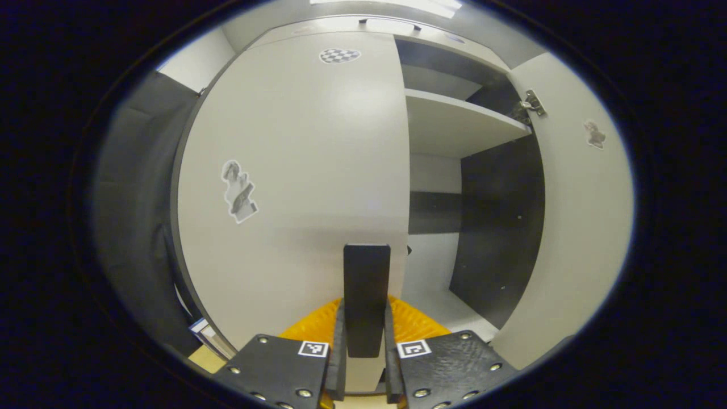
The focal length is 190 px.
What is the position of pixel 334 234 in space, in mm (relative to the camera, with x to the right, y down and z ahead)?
(-20, 24, 135)

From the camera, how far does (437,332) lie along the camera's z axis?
6.8cm

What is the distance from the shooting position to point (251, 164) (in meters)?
0.127

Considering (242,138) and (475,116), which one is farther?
(475,116)

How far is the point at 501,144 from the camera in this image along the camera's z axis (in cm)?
26.5

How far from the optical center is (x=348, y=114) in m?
0.133

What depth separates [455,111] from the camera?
0.192 meters

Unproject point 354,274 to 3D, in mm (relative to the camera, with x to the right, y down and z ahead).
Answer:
(-5, 47, 104)

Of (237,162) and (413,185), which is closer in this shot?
(237,162)

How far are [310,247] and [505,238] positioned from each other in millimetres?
358

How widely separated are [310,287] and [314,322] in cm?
4.8

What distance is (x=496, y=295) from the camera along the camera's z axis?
0.873 ft

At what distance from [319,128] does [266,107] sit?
62mm

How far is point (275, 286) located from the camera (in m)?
0.132

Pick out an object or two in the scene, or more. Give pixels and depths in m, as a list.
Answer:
- black vertical handle (366, 273): 0.104 m
- white shelf (454, 122): 0.229 m

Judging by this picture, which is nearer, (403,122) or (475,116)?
(403,122)

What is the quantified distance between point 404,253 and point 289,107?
0.173m

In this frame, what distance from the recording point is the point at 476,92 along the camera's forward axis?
0.937 feet
